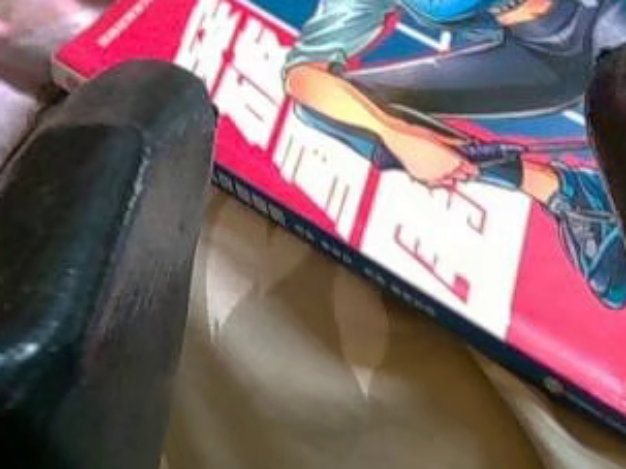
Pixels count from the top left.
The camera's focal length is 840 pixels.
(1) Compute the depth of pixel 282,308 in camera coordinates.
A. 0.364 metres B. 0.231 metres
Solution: B
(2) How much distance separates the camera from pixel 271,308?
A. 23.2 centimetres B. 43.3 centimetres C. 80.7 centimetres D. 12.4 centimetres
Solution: A
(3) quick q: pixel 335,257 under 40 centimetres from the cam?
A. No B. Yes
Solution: B
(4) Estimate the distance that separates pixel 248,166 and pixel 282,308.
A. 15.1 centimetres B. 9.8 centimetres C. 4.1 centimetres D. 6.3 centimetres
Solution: C
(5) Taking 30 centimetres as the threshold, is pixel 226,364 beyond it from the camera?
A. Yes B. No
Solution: B
